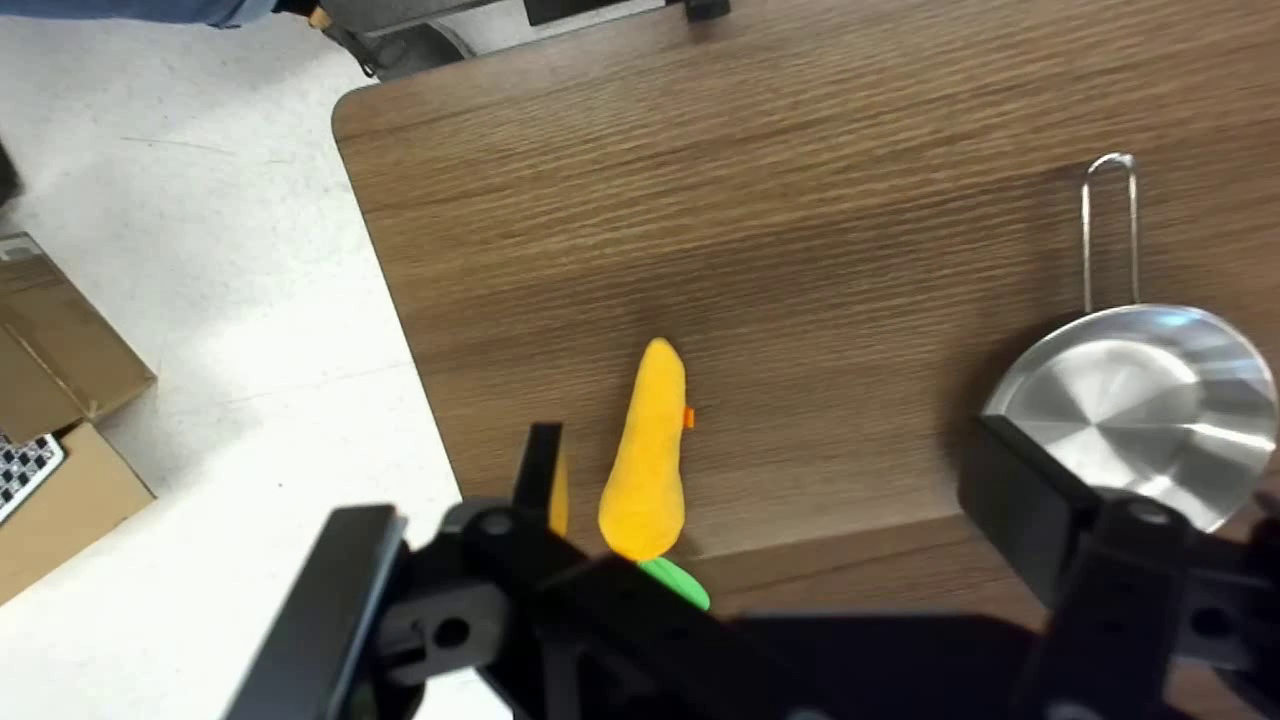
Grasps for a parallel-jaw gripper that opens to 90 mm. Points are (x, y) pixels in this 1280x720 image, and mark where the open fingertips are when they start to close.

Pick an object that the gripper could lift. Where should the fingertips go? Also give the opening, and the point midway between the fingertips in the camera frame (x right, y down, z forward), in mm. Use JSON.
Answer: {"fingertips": [[600, 425], [706, 454]], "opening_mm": 51, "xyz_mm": [5, 36, 341]}

